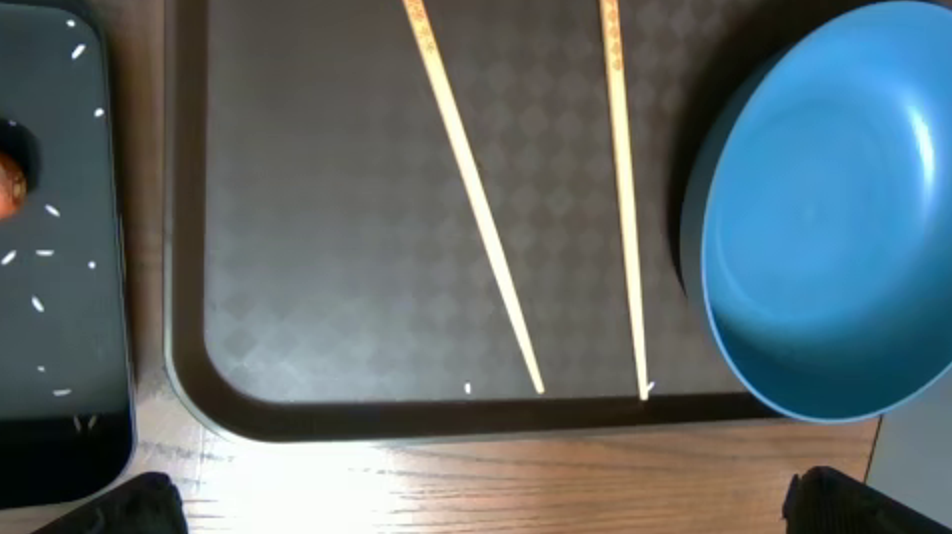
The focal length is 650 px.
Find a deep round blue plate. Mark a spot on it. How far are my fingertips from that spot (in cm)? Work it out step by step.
Where the fingertips would meet: pixel (474, 505), depth ≈ 9.5 cm
Deep round blue plate: pixel (865, 225), depth ≈ 36.2 cm
Forward = object depth - fingertip depth = 36.2 - 9.5 = 26.7 cm
Right of the fingertips ≈ 21.6 cm
Down from the fingertips ≈ -6.2 cm
Distance = √(forward² + right² + down²) = √(26.7² + 21.6² + (-6.2)²) = 34.9 cm
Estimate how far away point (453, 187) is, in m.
0.289
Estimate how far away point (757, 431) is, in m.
0.380
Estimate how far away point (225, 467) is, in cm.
29.1
